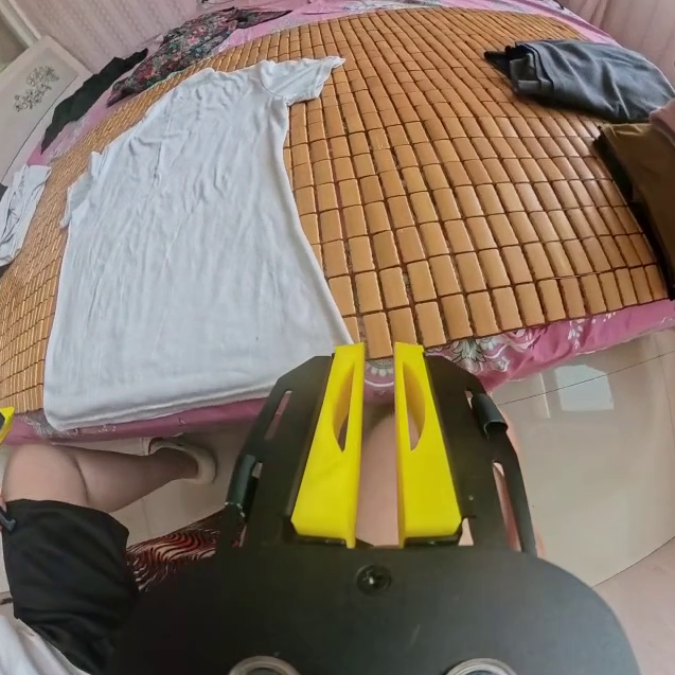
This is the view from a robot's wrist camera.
Relative to the camera, the point at (482, 165) sits at a depth of 10.3 inches.
The point at (235, 212) lies at roughly 12.1 inches from the camera.
The point at (166, 176) lies at a distance from the point at (228, 397) of about 13.7 inches.
The camera sees the point at (166, 176) at a depth of 14.6 inches.
In this image, the depth of the point at (173, 116) is roughly 17.1 inches.
